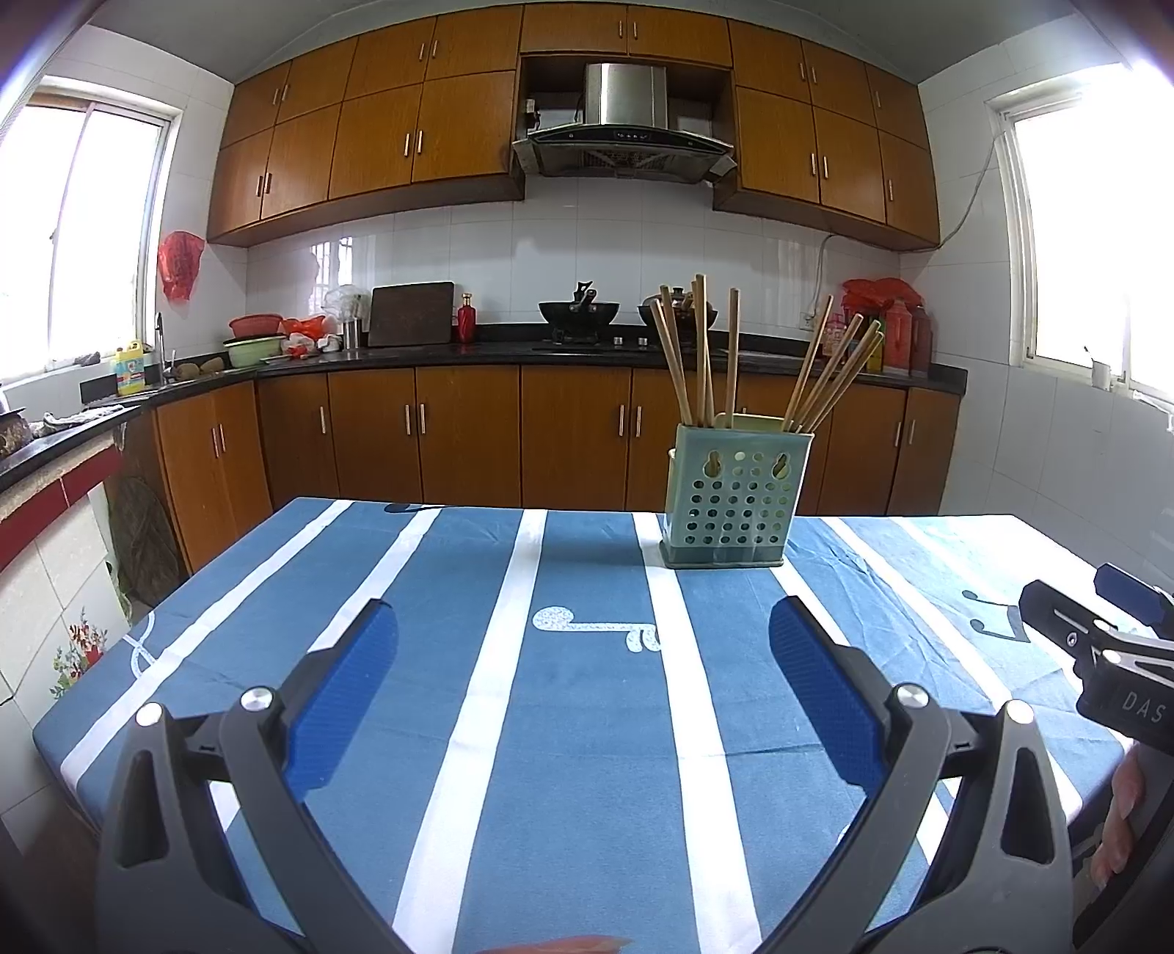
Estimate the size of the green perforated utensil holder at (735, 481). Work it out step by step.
Physical size ≈ 15.7 cm
Opposite edges: (729, 566), (743, 414)
Apparent size = √((743 - 729)² + (566 - 414)²) = 153 px
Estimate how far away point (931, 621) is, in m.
0.322
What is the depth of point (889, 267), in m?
1.854
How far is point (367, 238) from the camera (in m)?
1.844
